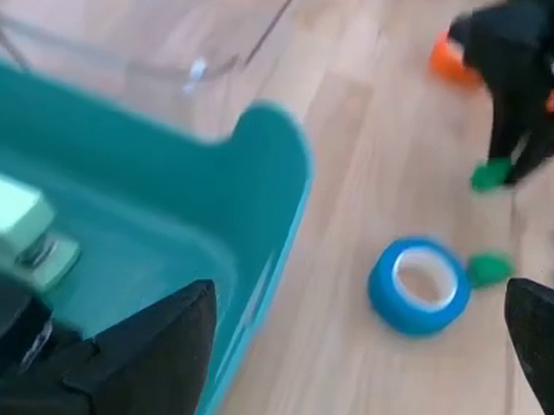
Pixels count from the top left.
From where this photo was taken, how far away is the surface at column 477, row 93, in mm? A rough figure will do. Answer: 444
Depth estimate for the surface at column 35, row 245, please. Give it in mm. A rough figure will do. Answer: 266
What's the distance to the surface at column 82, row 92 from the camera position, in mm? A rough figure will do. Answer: 261
